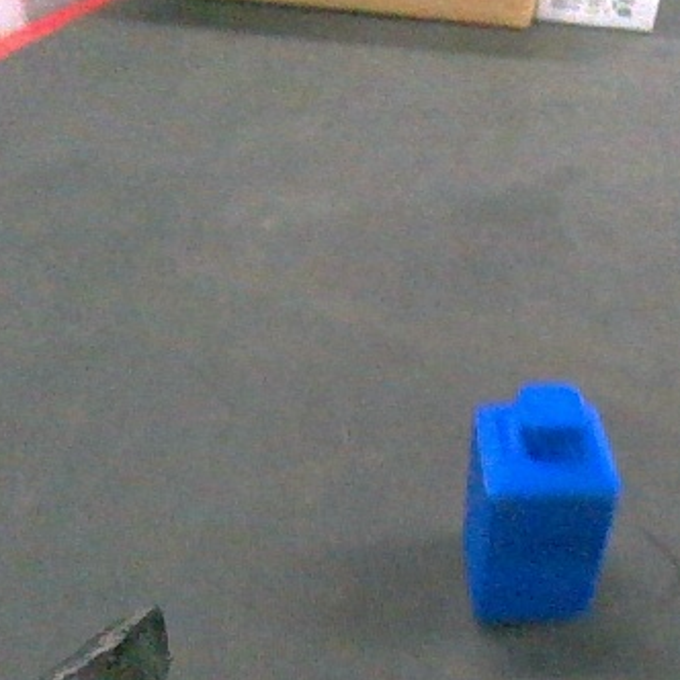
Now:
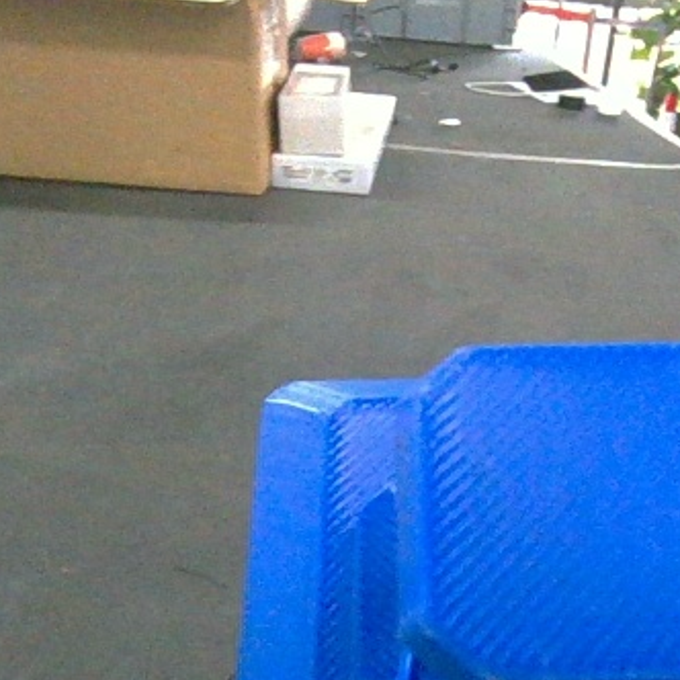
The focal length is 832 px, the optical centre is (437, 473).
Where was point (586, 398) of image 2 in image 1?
moved
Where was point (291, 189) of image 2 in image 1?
[561, 23]
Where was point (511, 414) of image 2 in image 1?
moved
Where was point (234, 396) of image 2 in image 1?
[538, 256]
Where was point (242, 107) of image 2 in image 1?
out of view
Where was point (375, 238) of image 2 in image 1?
[670, 82]
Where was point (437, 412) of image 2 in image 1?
moved
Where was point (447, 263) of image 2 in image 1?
out of view
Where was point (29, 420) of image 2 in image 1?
[307, 268]
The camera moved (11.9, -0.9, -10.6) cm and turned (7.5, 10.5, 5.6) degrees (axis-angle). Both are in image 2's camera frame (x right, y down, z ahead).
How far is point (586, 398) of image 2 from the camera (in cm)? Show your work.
Match in image 1: it moved, so can't triangulate
Depth by eye ≈ 7.0 cm
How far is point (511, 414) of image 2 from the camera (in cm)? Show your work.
Match in image 1: it moved, so can't triangulate
Depth by eye ≈ 6.9 cm
